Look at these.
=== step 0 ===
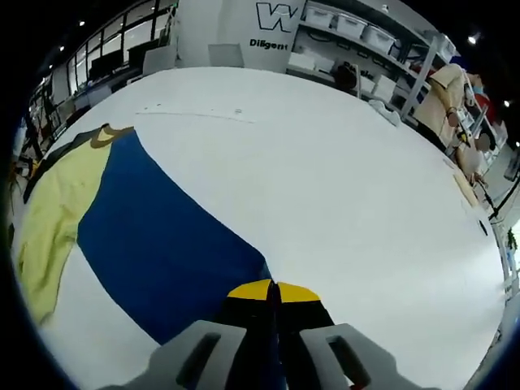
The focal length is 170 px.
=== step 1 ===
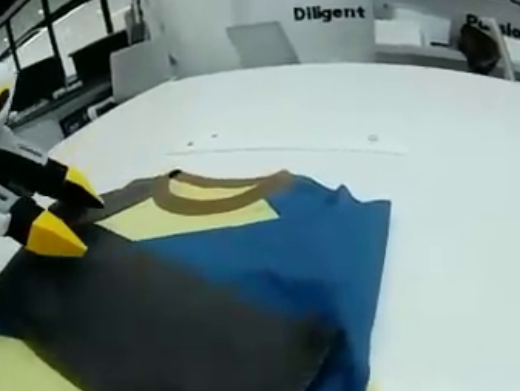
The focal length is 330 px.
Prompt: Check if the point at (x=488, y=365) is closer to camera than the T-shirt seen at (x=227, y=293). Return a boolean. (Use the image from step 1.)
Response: True

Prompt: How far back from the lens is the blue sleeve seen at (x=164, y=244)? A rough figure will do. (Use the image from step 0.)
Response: The camera is 5 in from the blue sleeve seen at (x=164, y=244).

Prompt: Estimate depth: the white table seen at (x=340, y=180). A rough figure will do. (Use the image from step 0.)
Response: Close to 8 in.

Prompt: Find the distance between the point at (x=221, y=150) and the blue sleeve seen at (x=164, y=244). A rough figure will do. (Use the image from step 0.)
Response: 5 in or so.

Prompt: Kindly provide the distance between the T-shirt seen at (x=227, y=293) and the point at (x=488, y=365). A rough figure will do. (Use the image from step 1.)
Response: 6 in or so.

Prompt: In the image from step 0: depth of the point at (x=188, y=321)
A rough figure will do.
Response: Looks like 4 in.

